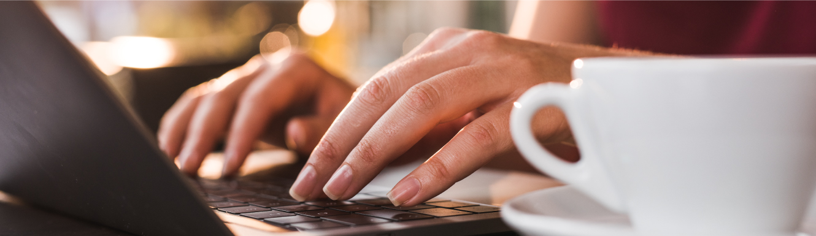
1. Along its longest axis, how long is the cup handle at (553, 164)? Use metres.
around 0.050 m
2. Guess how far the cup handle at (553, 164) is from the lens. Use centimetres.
around 29.0 cm
